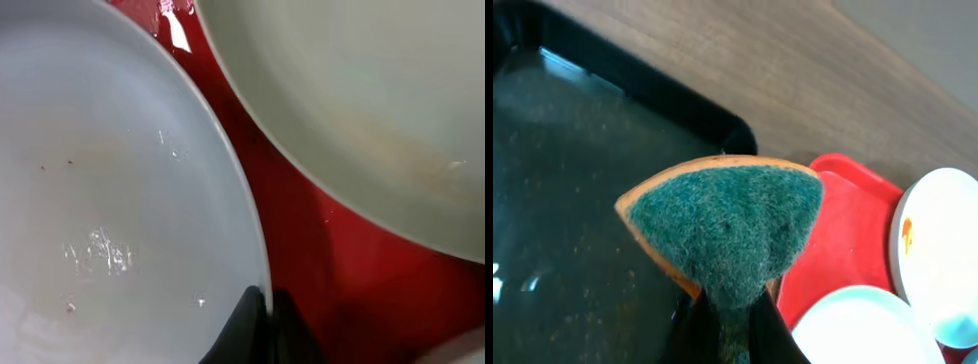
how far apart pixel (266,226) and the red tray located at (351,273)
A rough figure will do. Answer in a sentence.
In the real scene, pixel (266,226) and the red tray located at (351,273) are separated by 3 cm, point to point.
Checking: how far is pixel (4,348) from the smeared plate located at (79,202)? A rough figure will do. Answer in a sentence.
The straight-line distance between pixel (4,348) and the smeared plate located at (79,202) is 7 cm.
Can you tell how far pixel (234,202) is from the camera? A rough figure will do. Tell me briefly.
Pixel (234,202) lies at roughly 10 cm from the camera.
